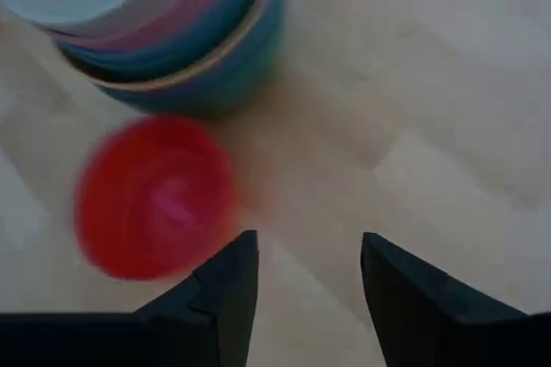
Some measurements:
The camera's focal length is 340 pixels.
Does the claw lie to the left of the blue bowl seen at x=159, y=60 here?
no

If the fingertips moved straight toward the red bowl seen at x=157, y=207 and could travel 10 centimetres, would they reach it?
no

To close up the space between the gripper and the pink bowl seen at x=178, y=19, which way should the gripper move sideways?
left

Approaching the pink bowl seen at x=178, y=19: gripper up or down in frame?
up

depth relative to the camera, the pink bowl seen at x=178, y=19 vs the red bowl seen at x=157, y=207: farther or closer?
closer

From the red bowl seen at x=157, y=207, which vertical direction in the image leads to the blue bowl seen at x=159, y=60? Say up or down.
up

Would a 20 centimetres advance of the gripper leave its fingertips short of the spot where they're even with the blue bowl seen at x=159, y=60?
no

